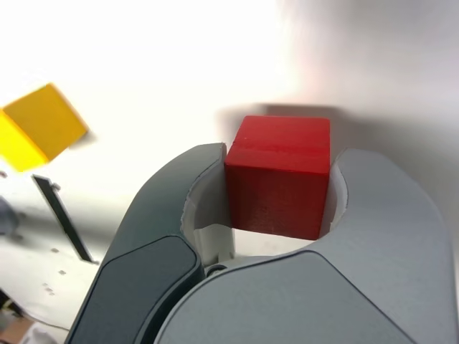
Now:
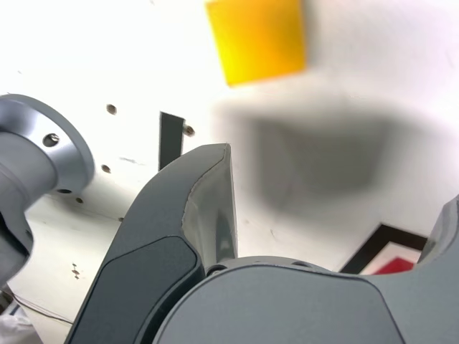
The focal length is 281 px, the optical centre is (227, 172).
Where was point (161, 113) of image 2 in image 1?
[33, 176]
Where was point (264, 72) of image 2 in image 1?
[28, 164]
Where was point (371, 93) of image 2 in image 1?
[146, 156]
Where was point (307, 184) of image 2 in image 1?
hidden
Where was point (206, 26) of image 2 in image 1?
hidden
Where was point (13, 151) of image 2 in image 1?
out of view
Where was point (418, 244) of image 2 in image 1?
hidden
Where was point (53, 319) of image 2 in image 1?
[55, 326]
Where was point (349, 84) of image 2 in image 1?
[128, 150]
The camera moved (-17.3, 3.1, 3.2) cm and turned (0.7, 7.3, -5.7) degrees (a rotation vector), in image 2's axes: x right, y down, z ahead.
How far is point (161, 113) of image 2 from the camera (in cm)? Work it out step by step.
Same point in image 1: (33, 176)
Lens distortion: small
Corrected for the turn = (33, 176) rotated by (-0.7, -7.3, 5.7) degrees = (-25, 157)
Shift in x = -25 - 161 = -186 px
Pixels from centre = -25 - 227 = -252 px
Depth = (focal length * move right - pixels from centre * move ahead) / shift = (281 * (-17.3) - (-252) * 3.2) / (-186) = (-4861.3 - (-806.4)) / (-186) = -4054.9 / (-186) = 21.8 cm
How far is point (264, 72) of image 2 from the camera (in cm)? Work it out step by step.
Same point in image 1: (28, 164)
Lens distortion: small
Corrected for the turn = (28, 164) rotated by (-0.7, -7.3, 5.7) degrees = (-29, 143)
Shift in x = -29 - 264 = -293 px
Pixels from centre = -29 - 227 = -256 px
Depth = (focal length * move right - pixels from centre * move ahead) / shift = (281 * (-17.3) - (-256) * 3.2) / (-293) = (-4861.3 - (-819.2)) / (-293) = -4042.1 / (-293) = 13.8 cm
